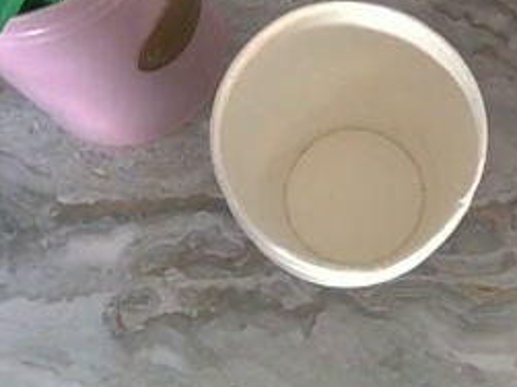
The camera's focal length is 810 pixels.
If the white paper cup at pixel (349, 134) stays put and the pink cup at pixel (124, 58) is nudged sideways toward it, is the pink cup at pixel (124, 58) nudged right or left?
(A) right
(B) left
(A) right
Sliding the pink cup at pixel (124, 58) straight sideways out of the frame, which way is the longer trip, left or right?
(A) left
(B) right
(B) right
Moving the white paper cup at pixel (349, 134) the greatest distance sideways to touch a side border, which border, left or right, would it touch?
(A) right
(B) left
(B) left
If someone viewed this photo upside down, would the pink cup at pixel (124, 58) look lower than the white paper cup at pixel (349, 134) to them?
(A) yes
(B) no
(A) yes
